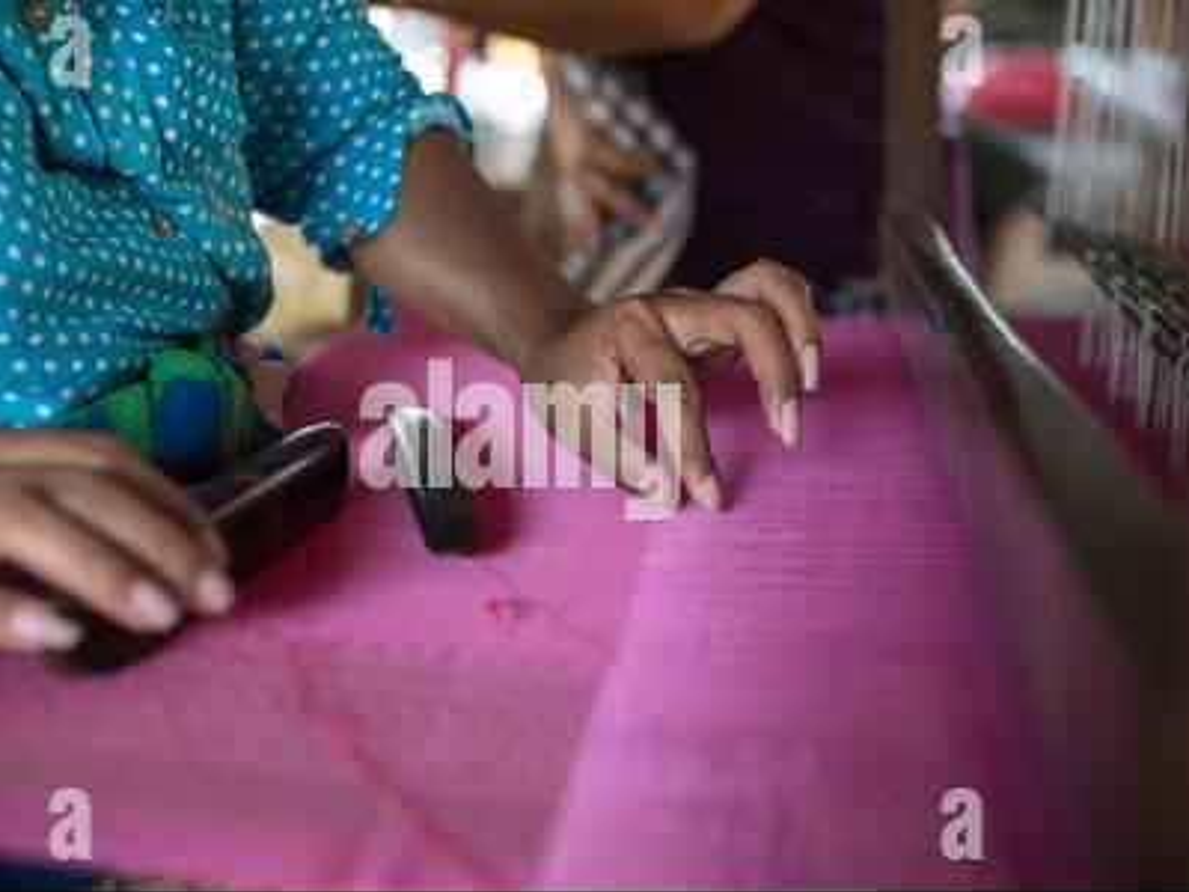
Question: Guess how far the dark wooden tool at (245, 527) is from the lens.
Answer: Roughly 41.8 in.

